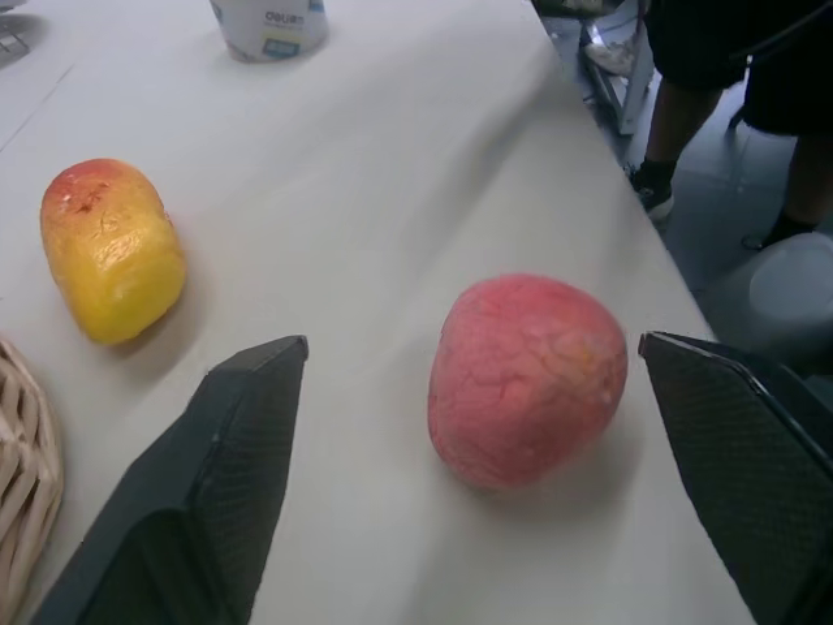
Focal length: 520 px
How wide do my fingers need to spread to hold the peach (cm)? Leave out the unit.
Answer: 4.9
